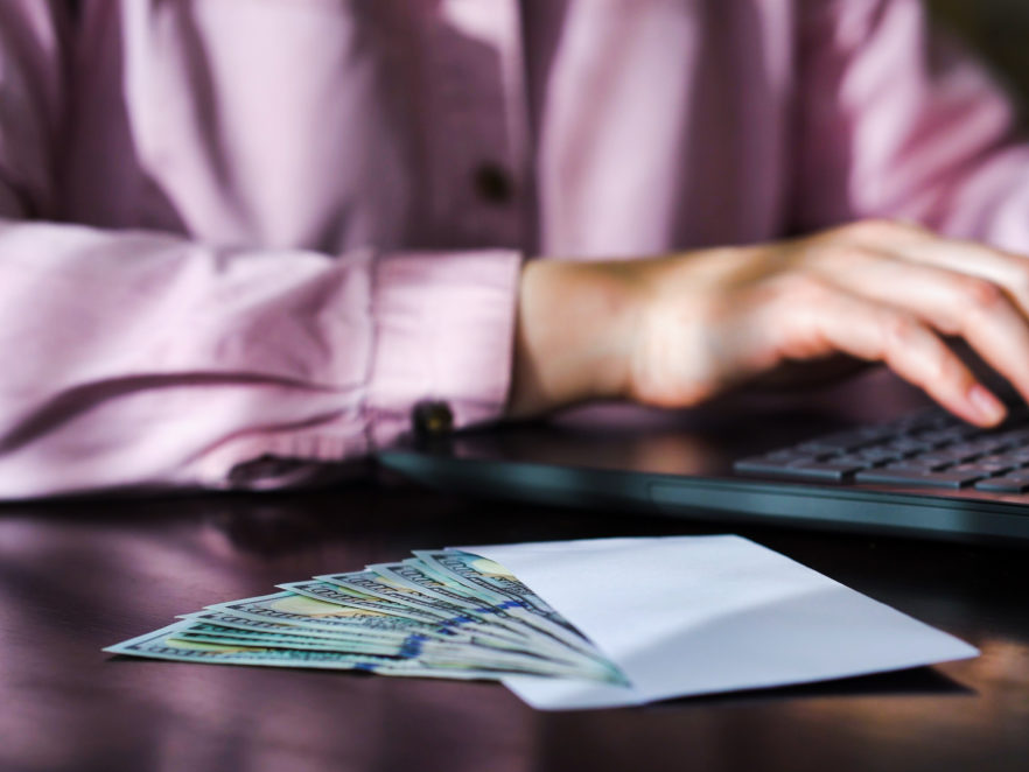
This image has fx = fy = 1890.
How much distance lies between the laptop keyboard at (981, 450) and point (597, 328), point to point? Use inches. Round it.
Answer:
Around 8in, point to point.
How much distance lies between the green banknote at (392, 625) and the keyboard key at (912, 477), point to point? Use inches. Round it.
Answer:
Around 7in, point to point.
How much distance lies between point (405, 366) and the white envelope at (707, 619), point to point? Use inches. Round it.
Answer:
Around 13in, point to point.
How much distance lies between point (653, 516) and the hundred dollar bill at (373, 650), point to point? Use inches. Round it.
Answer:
Around 7in, point to point.
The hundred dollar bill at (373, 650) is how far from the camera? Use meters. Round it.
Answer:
I'd estimate 0.48m.
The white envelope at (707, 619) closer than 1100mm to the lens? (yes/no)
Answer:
Yes
